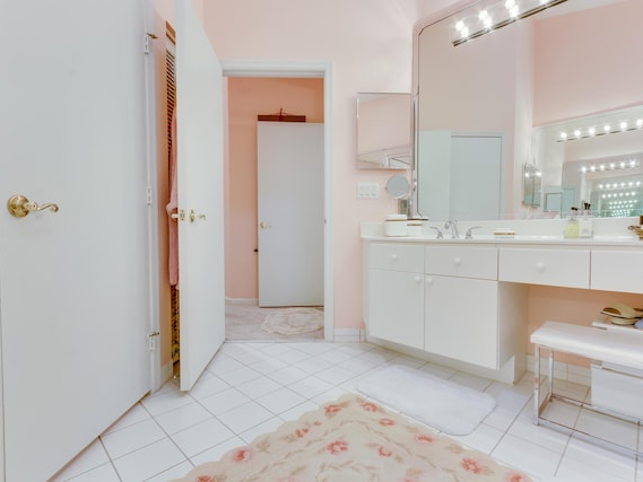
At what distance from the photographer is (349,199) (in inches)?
92.9

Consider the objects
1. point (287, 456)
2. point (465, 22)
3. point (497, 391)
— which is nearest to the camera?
point (287, 456)

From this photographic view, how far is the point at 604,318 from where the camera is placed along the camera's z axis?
1.46 meters

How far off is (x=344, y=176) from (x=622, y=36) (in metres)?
1.64

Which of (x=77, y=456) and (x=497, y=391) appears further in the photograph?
(x=497, y=391)

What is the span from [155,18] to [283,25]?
0.95 metres

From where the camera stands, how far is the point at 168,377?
182 centimetres

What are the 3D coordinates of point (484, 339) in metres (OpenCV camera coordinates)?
(0.81, 0.49, 1.53)

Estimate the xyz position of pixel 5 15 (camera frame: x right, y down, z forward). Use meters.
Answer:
(-0.89, -0.64, 0.93)

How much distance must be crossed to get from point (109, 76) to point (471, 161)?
78.1 inches

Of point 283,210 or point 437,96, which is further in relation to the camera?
point 283,210

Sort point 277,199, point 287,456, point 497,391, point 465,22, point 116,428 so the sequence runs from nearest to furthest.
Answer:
point 287,456 < point 116,428 < point 497,391 < point 465,22 < point 277,199

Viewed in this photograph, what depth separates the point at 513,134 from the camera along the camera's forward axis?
1.84 metres

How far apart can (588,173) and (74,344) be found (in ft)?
8.00

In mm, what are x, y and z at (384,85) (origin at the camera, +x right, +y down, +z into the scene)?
(475, -1160, 2325)

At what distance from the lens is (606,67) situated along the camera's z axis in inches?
59.7

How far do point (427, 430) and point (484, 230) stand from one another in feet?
3.99

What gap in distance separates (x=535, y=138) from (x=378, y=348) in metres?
1.66

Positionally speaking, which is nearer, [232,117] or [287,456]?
[287,456]

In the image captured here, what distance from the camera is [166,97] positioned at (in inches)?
71.4

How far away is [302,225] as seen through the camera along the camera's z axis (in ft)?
11.5

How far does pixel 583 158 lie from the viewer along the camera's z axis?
161 cm

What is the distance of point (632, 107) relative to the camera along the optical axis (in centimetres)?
146
